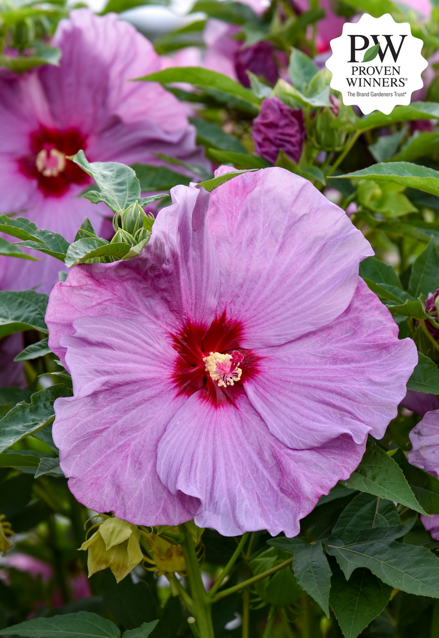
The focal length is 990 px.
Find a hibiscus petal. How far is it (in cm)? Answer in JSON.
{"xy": [118, 421], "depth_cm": 47.0}
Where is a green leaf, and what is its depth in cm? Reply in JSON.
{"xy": [207, 83], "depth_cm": 65.2}
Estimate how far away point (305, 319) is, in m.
0.501
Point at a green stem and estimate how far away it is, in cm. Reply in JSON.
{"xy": [252, 580], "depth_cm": 52.4}
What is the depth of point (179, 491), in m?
0.470
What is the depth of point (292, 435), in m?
0.486
